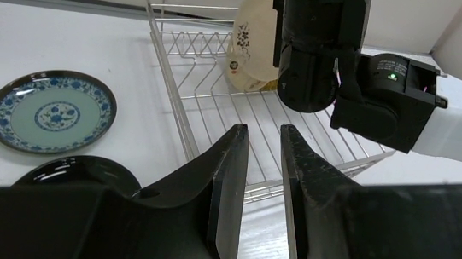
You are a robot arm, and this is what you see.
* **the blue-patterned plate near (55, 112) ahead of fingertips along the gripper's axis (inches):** 7.5
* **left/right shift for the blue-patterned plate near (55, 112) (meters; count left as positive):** 0.301
